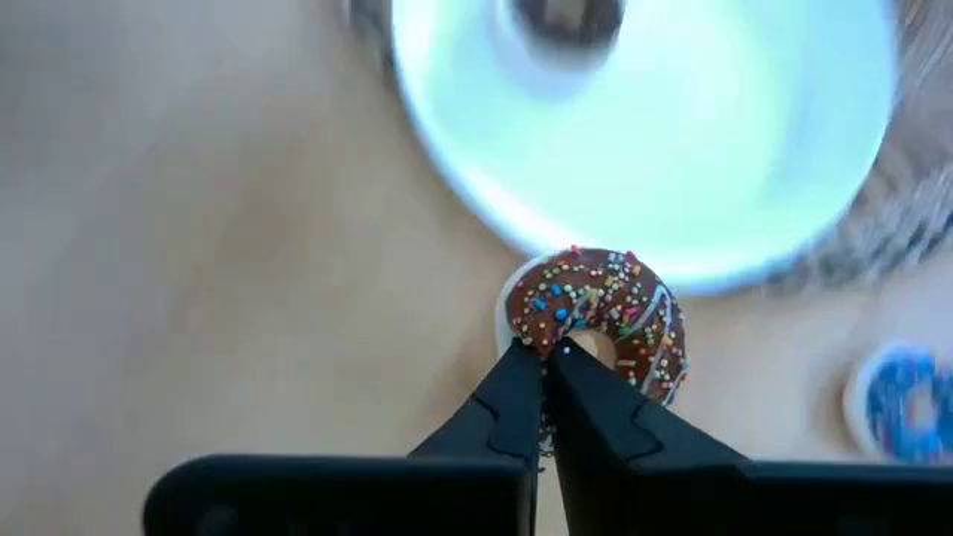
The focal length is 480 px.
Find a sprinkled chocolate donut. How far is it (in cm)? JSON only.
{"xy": [590, 289], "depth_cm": 10.5}
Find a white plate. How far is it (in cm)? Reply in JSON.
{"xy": [690, 163], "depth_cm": 19.8}
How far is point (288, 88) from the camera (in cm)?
18.9
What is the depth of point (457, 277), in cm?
19.1
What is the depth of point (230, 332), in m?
0.179
